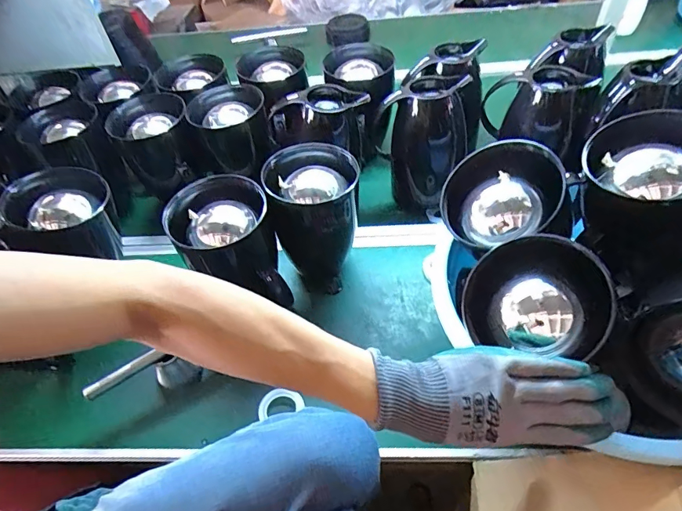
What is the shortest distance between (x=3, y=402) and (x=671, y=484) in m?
0.855

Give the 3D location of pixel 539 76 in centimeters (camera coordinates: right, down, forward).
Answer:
(31.7, -28.6, 69.7)

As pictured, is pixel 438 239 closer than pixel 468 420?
No

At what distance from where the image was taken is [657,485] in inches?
14.89

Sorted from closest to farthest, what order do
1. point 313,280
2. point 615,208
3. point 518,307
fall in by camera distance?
point 518,307, point 615,208, point 313,280

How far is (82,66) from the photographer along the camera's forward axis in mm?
1075

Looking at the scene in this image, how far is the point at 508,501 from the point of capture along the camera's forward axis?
44.8cm

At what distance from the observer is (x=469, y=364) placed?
373 millimetres

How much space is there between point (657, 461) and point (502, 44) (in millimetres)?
1380

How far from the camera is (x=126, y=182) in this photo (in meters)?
0.840

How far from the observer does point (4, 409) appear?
2.216 feet

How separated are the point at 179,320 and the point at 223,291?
41 mm

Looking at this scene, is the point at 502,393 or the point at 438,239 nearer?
the point at 502,393

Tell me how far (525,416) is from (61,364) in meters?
0.639

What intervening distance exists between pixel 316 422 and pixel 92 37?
1.050m

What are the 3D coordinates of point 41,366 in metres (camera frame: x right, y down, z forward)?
(-0.448, 0.166, 0.653)

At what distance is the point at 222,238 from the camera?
0.577 m

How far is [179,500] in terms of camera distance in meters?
0.412

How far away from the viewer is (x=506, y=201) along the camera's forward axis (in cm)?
49.8

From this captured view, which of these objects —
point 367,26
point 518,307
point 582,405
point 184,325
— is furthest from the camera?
point 367,26

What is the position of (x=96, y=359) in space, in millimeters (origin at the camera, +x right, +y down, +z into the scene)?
(-365, 155, 652)

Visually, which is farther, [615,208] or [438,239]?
[438,239]

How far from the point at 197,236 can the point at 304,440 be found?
0.973 feet
